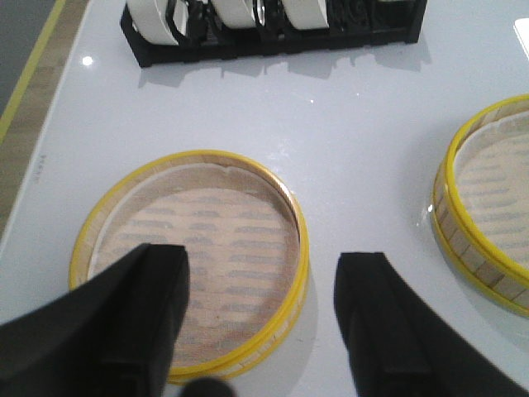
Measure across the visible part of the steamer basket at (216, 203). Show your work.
Actual size ≈ 22.5 cm
Opposite edges: (120, 182), (284, 337)
Size in pixels = √((284 − 120)² + (337 − 182)²) = 226 px
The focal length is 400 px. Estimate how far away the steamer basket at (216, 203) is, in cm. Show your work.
Distance = focal length × actual size / size in pixels = 400 × 22.5 / 226 = 39.8 cm
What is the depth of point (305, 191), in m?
0.461
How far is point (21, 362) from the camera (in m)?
0.062
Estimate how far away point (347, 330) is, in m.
0.101
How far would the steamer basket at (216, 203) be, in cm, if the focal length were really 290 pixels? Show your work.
Distance = focal length × actual size / size in pixels = 290 × 22.5 / 226 = 28.9 cm
